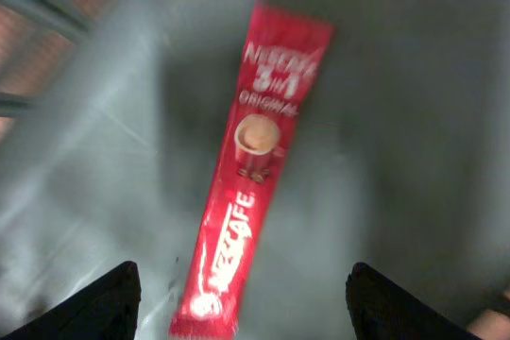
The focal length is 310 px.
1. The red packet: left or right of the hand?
right
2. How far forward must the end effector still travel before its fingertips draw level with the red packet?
7.5 centimetres
